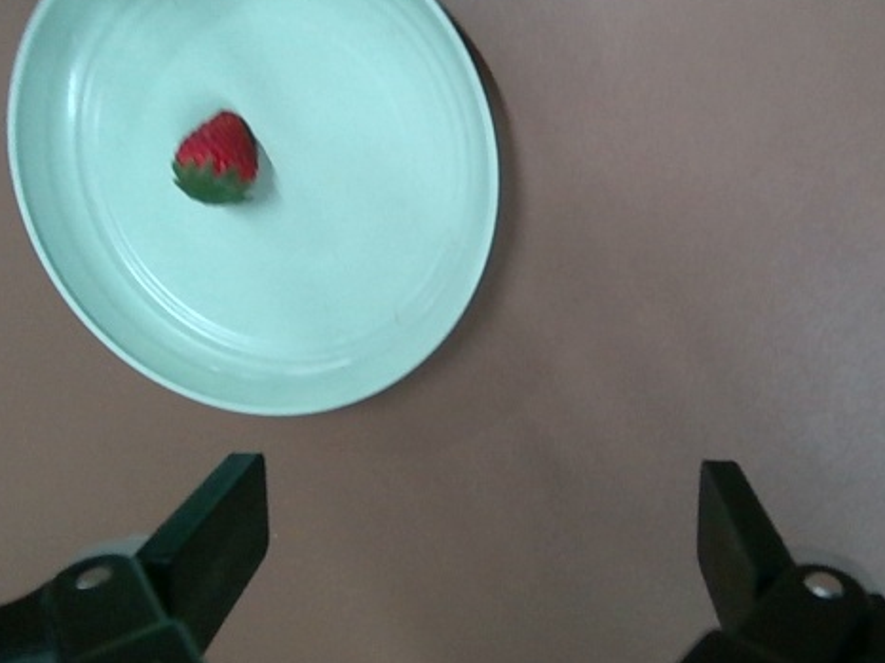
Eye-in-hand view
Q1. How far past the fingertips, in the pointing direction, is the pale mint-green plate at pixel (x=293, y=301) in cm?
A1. 14.8

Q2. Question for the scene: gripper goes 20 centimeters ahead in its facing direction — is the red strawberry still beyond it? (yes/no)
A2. no

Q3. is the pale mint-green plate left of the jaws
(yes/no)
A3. yes

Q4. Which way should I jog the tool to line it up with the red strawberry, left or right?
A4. left

